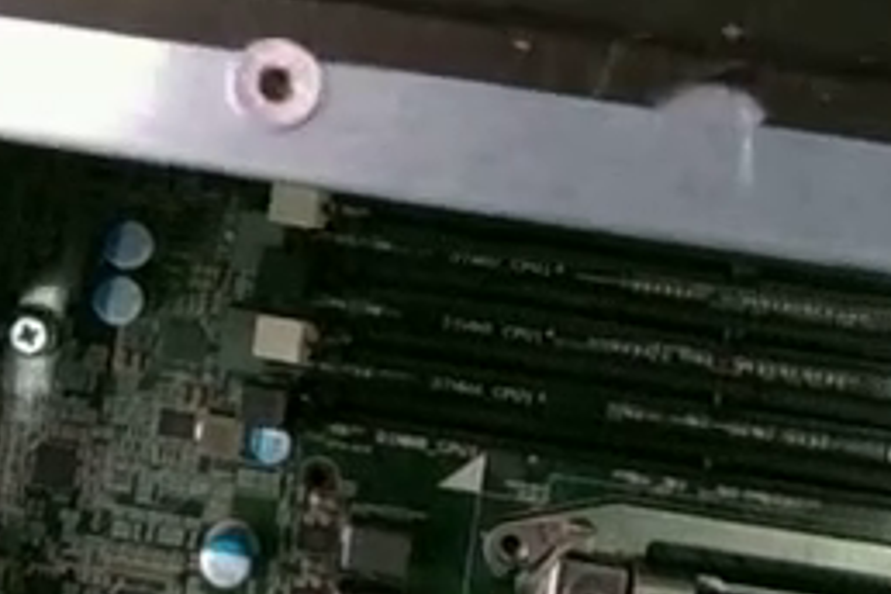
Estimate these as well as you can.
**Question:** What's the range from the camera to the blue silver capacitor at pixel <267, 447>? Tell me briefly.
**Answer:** 21.2 centimeters from the camera.

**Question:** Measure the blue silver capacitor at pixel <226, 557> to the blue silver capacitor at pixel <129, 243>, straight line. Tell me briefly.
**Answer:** 5.1 centimeters or so.

